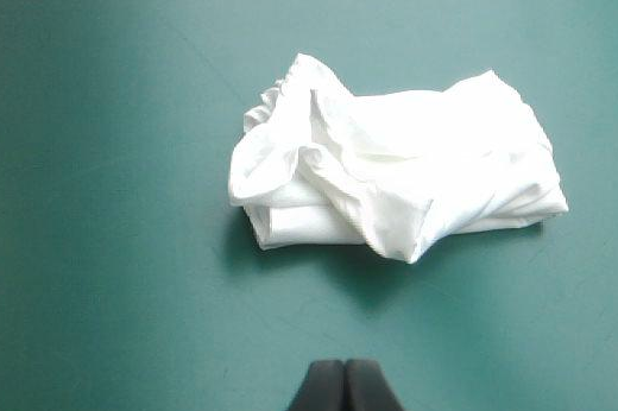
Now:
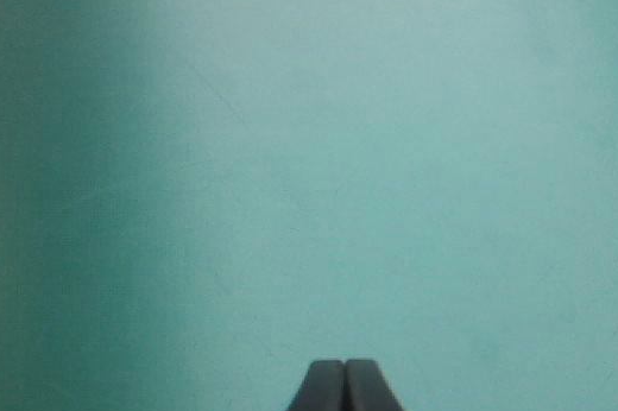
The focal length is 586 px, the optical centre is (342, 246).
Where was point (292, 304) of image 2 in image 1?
[288, 281]
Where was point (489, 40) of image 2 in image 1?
[489, 28]
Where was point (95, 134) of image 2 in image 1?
[95, 108]
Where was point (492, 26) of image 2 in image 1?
[493, 14]
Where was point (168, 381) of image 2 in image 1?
[162, 353]
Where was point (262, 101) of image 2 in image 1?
[262, 81]
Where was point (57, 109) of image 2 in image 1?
[57, 82]
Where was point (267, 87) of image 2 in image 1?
[268, 67]
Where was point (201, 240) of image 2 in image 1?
[198, 215]
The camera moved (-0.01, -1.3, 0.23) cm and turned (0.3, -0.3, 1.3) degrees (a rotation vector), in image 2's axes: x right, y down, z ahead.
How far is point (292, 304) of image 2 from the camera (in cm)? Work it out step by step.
Same point in image 1: (288, 281)
Lens distortion: small
Corrected for the turn = (288, 281) rotated by (-0.3, 0.3, -1.3) degrees = (292, 285)
Shift in y = 285 - 304 = -19 px
Pixels from centre = 285 - 246 = 39 px
Depth = (focal length · move down - pixels from centre · move ahead) / shift = (586 · (-1.3) - 39 · 0.23) / (-19) = (-761.8 - 8.97) / (-19) = -770.77 / (-19) = 40.6 cm
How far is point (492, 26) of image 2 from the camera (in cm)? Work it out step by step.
Same point in image 1: (493, 14)
Lens distortion: small
Corrected for the turn = (493, 14) rotated by (-0.3, 0.3, -1.3) degrees = (491, 14)
Shift in y = 14 - 26 = -12 px
Pixels from centre = 14 - 246 = -232 px
Depth = (focal length · move down - pixels from centre · move ahead) / shift = (586 · (-1.3) - (-232) · 0.23) / (-12) = (-761.8 - (-53.36)) / (-12) = -708.44 / (-12) = 59.0 cm
